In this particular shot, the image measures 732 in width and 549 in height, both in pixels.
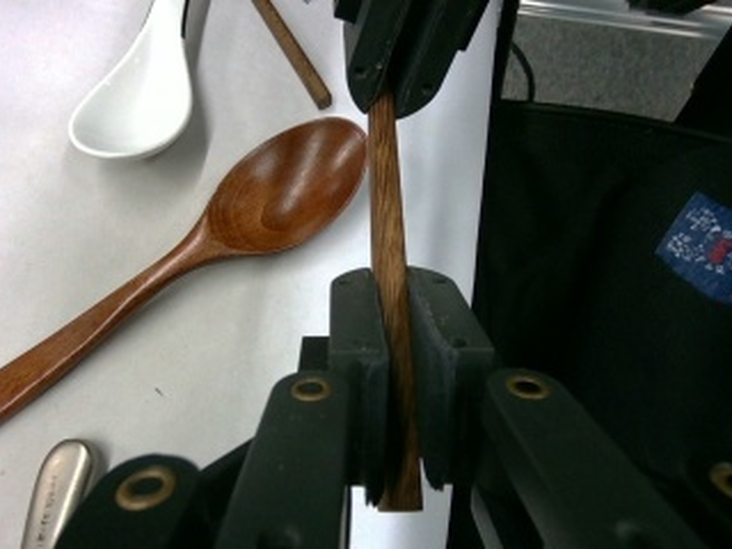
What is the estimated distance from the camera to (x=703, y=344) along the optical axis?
8.19 inches

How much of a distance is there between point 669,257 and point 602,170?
6.9 centimetres

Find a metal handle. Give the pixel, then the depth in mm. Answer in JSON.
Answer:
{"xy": [56, 490], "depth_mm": 150}

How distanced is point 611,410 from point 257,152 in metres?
0.17

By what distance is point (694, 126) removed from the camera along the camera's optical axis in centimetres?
39.6

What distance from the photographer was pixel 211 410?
0.537 feet

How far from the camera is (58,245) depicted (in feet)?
0.59

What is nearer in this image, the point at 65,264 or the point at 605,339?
the point at 65,264

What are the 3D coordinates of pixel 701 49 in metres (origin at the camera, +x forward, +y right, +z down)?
(1.128, 0.747, -0.503)

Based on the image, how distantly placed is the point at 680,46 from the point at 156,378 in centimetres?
134.7

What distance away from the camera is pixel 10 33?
0.21 m

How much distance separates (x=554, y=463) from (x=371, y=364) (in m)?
0.03

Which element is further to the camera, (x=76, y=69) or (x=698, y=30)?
(x=698, y=30)

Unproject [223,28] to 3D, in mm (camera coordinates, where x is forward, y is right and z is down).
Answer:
(218, -64, -110)

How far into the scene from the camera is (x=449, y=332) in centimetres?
8.0

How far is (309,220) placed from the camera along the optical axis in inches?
6.86

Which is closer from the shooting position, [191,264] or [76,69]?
[191,264]

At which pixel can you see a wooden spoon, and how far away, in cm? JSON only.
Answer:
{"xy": [149, 275], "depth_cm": 16.6}

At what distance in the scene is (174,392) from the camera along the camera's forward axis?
6.49 inches

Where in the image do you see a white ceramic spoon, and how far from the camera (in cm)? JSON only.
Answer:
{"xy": [138, 97], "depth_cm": 18.8}
